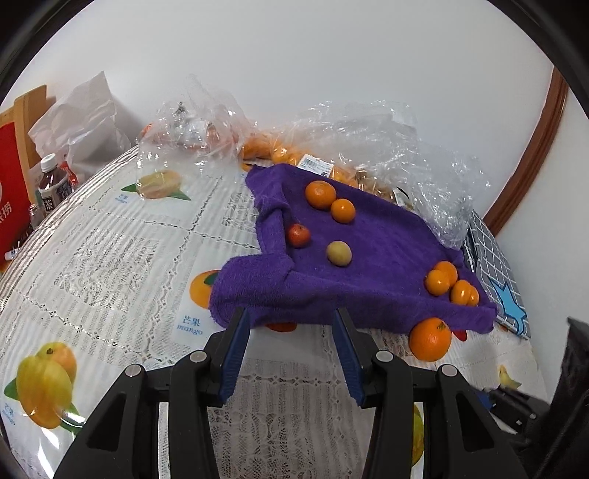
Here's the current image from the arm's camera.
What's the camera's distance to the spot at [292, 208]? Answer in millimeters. 274 mm
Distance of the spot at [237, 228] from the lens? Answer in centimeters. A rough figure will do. 22 cm
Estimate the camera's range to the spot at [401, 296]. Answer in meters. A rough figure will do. 0.17 m
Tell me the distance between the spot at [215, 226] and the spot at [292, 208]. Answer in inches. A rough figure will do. 4 in
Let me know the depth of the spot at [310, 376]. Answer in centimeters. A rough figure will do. 14 cm
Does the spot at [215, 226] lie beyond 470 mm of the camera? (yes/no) No
